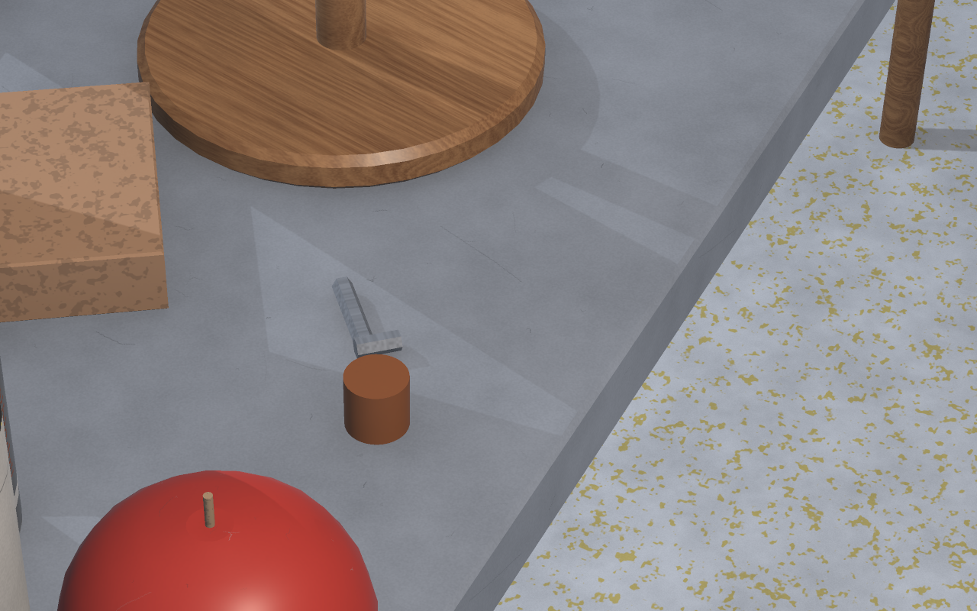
the depth at the hex key at 361,324?
A) 142 centimeters B) 84 centimeters
B) 84 centimeters
the depth at the cap at 376,399?
A) 17 centimeters B) 37 centimeters C) 79 centimeters D) 169 centimeters
C) 79 centimeters
the depth at point 680,203?
A) 89 centimeters B) 47 centimeters
A) 89 centimeters
the depth at point 304,98?
A) 63 centimeters B) 91 centimeters
B) 91 centimeters
the depth at point 523,73?
A) 32 centimeters B) 93 centimeters C) 55 centimeters
B) 93 centimeters
the depth at point 935,307?
A) 196 centimeters B) 573 centimeters C) 335 centimeters
A) 196 centimeters
Does point 854,176 sit beyond the 460 centimeters mark from the camera?
A) Yes B) No
B) No
Judging from the image, how far is the hex key at 361,324 from the cap at 376,399? A rough figure will do.
5 centimeters
